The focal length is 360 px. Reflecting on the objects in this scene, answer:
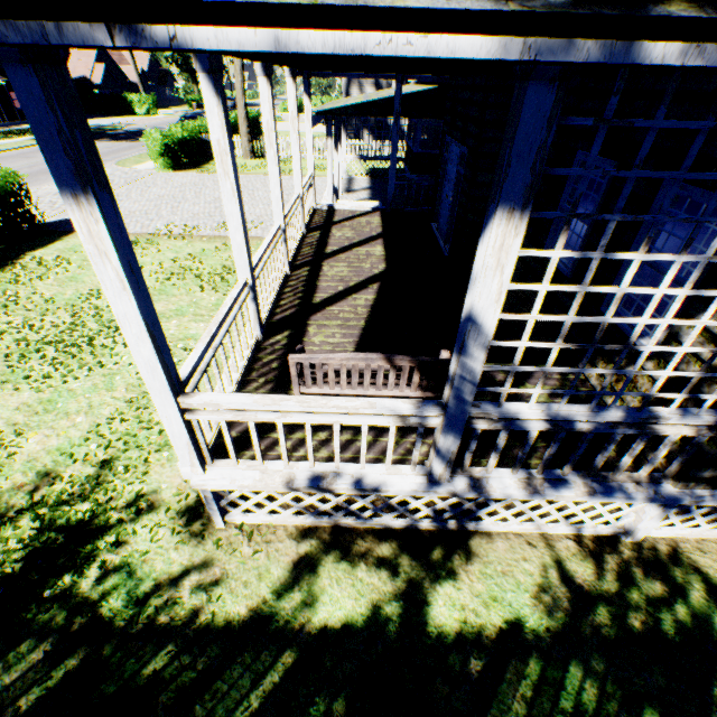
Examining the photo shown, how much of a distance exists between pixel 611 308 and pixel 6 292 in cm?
1214

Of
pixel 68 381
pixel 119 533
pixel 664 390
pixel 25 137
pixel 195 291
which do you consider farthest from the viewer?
pixel 25 137

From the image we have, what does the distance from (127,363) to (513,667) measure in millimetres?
7269

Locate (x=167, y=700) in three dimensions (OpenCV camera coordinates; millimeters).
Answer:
(-1659, 2972, 3113)

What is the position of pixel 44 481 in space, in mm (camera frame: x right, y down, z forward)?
(-4167, 1627, 4754)

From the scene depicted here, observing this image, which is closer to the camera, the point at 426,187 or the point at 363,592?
the point at 363,592

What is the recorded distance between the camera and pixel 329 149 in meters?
11.5

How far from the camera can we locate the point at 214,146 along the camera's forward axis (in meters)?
4.07

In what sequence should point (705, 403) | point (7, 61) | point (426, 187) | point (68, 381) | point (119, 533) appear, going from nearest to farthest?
1. point (7, 61)
2. point (705, 403)
3. point (119, 533)
4. point (68, 381)
5. point (426, 187)

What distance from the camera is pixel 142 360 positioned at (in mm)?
2781

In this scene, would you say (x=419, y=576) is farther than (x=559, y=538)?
No

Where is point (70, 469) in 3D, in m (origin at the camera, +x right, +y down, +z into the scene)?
(-3.94, 1.52, 4.90)

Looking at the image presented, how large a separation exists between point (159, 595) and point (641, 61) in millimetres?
5255

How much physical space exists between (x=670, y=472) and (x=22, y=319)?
451 inches

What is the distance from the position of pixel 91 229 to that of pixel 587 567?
221 inches

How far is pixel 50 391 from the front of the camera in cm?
609

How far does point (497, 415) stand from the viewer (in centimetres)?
315

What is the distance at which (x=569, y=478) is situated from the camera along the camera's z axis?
12.1ft

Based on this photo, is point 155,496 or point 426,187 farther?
point 426,187

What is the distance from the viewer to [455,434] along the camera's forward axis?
127 inches

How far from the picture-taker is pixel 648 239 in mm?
2207

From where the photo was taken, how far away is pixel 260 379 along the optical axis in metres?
4.97

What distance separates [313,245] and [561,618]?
8339 millimetres
